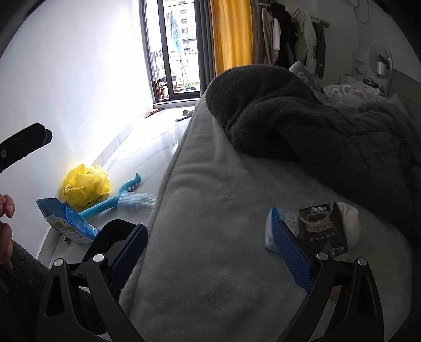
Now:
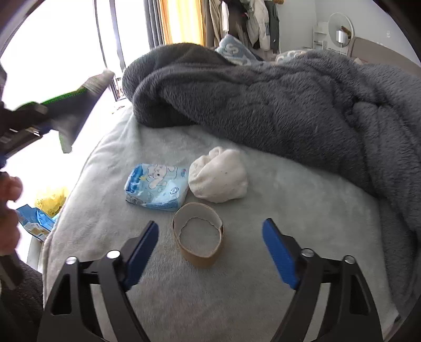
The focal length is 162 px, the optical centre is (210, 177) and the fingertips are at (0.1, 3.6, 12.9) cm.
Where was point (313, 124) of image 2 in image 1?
[392, 187]
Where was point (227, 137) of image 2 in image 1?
[331, 185]
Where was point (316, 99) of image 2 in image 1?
[395, 164]
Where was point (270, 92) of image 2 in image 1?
[365, 150]
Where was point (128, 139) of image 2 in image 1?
[232, 166]
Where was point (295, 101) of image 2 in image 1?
[381, 163]
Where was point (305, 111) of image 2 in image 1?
[388, 175]
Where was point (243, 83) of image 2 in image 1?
[344, 134]
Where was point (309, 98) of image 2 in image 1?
[391, 163]
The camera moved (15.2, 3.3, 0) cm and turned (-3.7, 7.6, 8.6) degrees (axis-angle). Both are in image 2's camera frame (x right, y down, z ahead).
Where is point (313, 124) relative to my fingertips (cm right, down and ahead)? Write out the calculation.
Match in image 1: (392, 187)
Lens distortion: too large to triangulate
Depth by eye ~ 17.6 cm
Right of the camera ~ 13.8 cm
Down from the camera ~ -7.1 cm
Offset = (right, down, depth) - fingertips = (13.8, -7.1, 17.6) - (0.1, 3.6, 12.9) = (13.7, -10.7, 4.7) cm
Would the fingertips close on that exact spot? no
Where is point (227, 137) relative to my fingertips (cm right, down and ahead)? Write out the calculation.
Match in image 1: (331, 185)
Lens distortion: too large to triangulate
Depth by eye ~ 25.1 cm
Right of the camera = (x - centre x) * depth / focal length = (227 - 210) * 25.1 / 162 = 2.6 cm
Down from the camera = (y - centre y) * depth / focal length = (137 - 177) * 25.1 / 162 = -6.2 cm
Offset = (right, down, depth) - fingertips = (2.6, -6.2, 25.1) - (0.1, 3.6, 12.9) = (2.5, -9.8, 12.2) cm
Would the fingertips close on that exact spot? no
